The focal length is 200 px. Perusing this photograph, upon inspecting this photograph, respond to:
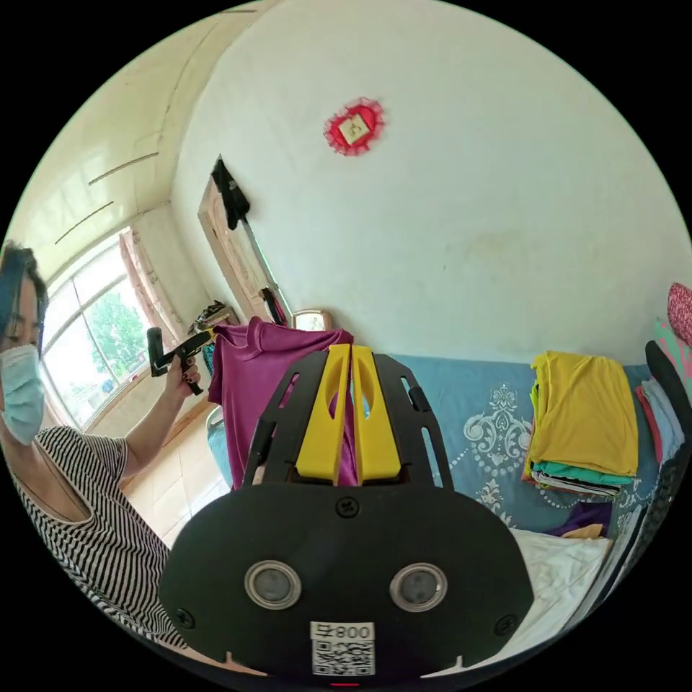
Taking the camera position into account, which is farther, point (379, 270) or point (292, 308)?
point (292, 308)

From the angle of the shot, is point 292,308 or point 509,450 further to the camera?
point 292,308

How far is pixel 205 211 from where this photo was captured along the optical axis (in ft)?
6.90

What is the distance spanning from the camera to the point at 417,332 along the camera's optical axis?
1115 millimetres

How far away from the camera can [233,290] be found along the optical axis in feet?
8.56

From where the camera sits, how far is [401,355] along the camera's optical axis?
1.26 metres

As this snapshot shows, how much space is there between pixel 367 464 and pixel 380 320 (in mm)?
1222

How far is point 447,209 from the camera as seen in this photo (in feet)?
2.15

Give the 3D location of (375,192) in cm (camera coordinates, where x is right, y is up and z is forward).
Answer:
(14.5, 76.0, 78.6)

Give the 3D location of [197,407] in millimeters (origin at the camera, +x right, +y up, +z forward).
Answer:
(-3058, -1132, 3431)

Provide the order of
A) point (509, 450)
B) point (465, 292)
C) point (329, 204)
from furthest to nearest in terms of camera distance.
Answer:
point (329, 204) > point (465, 292) > point (509, 450)

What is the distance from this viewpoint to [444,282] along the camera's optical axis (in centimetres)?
85.9

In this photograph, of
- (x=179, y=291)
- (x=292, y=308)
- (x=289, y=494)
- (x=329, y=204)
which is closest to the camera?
(x=289, y=494)

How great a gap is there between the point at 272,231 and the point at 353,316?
3.092ft

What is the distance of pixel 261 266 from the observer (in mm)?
1687

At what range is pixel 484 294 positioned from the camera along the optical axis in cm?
76.3

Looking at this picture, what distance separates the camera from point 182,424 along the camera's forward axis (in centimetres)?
320.2

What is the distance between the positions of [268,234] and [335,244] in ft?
2.36

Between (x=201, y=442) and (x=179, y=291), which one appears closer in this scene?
(x=201, y=442)

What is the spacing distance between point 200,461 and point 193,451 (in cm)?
40.5

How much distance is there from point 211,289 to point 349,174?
3.58m

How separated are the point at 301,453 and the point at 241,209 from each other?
198.5 centimetres

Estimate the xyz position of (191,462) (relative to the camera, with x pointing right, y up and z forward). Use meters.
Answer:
(-2.241, -1.593, 2.173)
